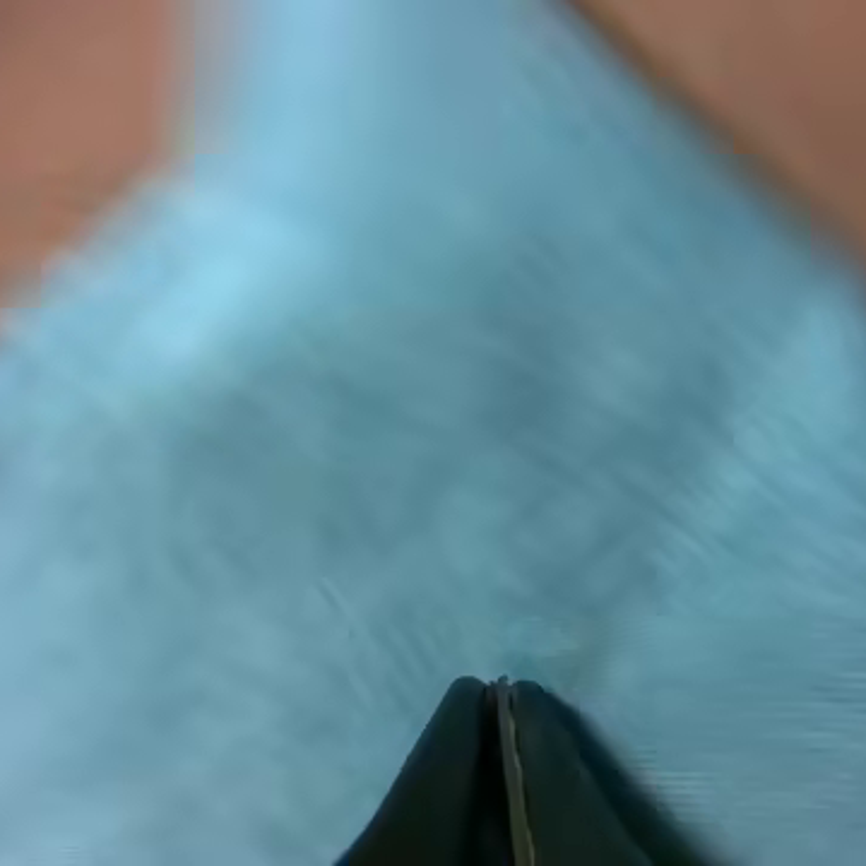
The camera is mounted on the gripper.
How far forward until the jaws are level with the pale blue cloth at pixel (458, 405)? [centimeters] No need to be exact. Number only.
8
